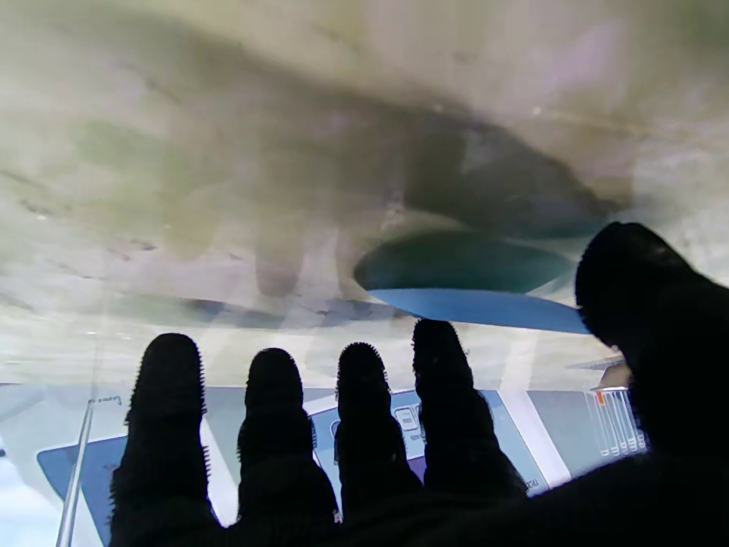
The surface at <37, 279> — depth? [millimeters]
121 mm
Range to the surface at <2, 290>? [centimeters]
12.7 cm
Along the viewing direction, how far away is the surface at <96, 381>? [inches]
12.2 in
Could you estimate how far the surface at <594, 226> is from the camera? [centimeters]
10.2 cm
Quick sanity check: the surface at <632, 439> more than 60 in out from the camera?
nope
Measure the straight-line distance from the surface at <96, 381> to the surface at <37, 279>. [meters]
0.229 m
